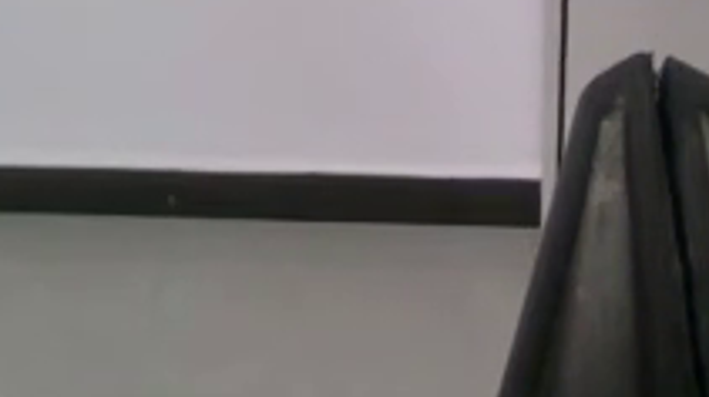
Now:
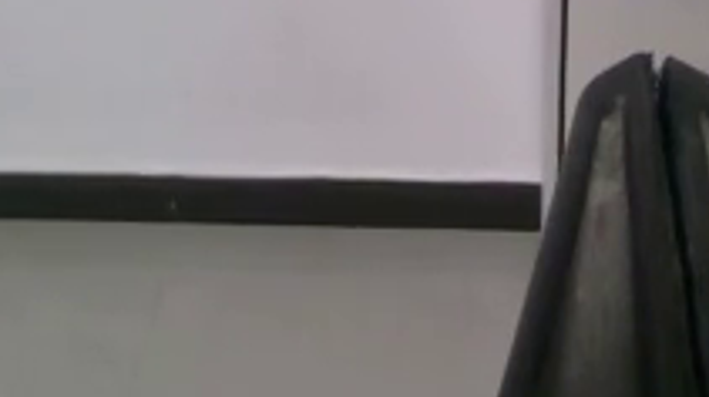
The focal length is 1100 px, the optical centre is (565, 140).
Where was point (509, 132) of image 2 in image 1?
[506, 130]
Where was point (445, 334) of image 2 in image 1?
[443, 331]
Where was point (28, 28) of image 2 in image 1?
[25, 22]
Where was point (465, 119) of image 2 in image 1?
[464, 115]
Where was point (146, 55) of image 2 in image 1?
[143, 50]
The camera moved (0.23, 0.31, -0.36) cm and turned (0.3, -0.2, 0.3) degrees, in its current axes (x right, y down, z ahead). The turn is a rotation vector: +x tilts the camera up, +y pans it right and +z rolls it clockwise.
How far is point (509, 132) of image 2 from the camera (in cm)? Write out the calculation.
Same point in image 1: (506, 130)
Lens distortion: small
Corrected for the turn = (506, 130) rotated by (-0.3, 0.2, -0.3) degrees = (510, 136)
Shift in y = 136 - 132 = 4 px, too small to triangulate
Estimated depth ~ 117.1 cm
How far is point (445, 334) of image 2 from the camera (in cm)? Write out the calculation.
Same point in image 1: (443, 331)
Lens distortion: small
Corrected for the turn = (443, 331) rotated by (-0.3, 0.2, -0.3) degrees = (448, 337)
Shift in x = 448 - 445 = 3 px, too small to triangulate
Estimated depth ~ 118.4 cm
